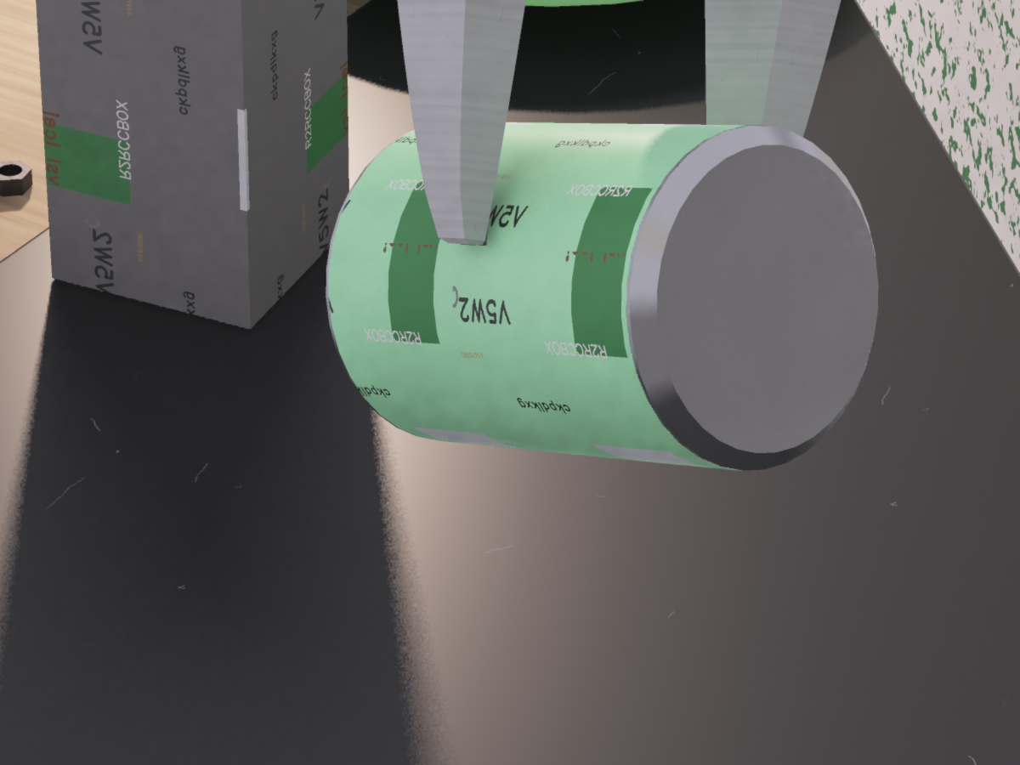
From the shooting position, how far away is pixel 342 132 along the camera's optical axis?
1.439 metres

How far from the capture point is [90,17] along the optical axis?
1.370 meters

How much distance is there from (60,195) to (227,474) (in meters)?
0.133

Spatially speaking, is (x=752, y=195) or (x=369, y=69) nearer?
(x=752, y=195)

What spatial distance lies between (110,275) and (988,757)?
366 mm

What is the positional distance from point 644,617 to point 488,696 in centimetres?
6.1

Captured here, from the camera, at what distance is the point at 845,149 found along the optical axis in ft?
4.961

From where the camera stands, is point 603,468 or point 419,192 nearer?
point 419,192

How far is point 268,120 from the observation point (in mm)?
1381

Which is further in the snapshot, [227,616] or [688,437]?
[227,616]

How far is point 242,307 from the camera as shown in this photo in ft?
4.606

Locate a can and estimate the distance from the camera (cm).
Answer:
[614, 296], 89.4 cm

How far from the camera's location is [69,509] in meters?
1.320

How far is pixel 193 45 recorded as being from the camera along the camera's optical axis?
4.455ft

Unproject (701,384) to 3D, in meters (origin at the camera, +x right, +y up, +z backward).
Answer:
(0.040, 0.000, -0.900)

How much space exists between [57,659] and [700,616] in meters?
0.191

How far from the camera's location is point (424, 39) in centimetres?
92.0

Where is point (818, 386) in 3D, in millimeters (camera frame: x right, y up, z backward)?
(67, -1, -923)
